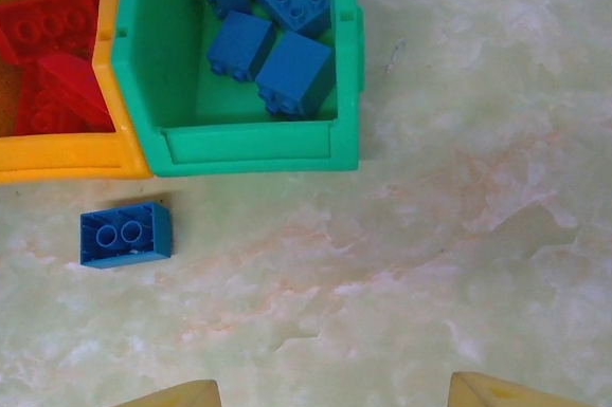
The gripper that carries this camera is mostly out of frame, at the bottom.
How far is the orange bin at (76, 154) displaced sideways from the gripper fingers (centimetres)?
Probably 14.8 centimetres to the left.
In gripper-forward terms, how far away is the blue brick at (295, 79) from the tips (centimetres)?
18.4 centimetres.
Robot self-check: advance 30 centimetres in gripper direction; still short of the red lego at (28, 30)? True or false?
false
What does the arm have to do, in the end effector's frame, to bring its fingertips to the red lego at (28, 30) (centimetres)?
Measured from the fingertips in the gripper frame, the red lego at (28, 30) lies 18.9 centimetres to the left, 8.1 centimetres up and 21.7 centimetres forward.
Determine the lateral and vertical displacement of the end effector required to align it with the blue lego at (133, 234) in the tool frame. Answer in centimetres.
You'd move 11.9 centimetres to the left and 3.3 centimetres down.
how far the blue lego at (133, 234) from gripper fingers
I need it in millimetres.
That's about 201 millimetres.
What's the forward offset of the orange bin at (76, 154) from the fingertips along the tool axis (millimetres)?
Around 167 millimetres to go.
